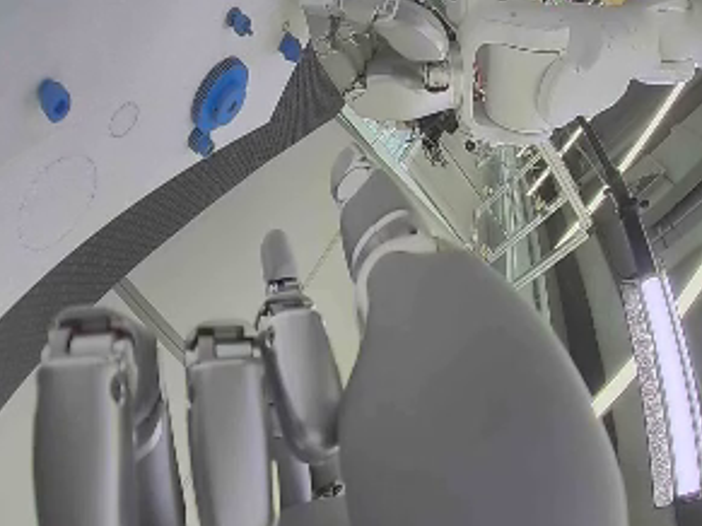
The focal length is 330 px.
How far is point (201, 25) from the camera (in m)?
0.184
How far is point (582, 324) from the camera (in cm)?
254.8
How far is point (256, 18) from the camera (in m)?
0.233
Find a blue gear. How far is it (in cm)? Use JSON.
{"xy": [218, 102], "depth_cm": 25.0}
